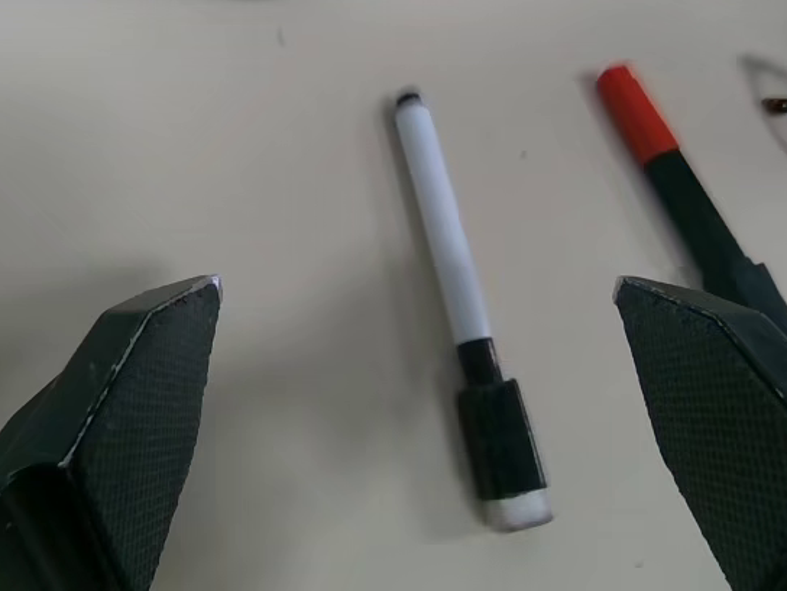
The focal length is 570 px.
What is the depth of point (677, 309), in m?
0.08
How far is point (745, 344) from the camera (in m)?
0.07
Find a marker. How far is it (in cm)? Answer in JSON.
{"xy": [492, 416], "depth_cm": 12.7}
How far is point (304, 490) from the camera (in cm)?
11.3
